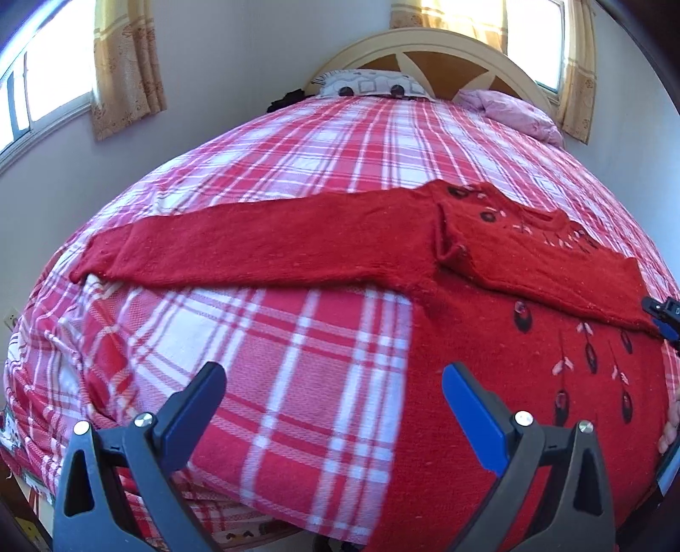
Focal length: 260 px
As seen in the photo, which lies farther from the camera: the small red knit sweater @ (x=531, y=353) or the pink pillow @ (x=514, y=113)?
pink pillow
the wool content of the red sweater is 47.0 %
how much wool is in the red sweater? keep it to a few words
47.0 % wool
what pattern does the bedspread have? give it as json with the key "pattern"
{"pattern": "plaid"}
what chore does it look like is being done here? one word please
folding
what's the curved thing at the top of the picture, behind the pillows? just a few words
the bed's headboard
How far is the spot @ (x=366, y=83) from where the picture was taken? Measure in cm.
100
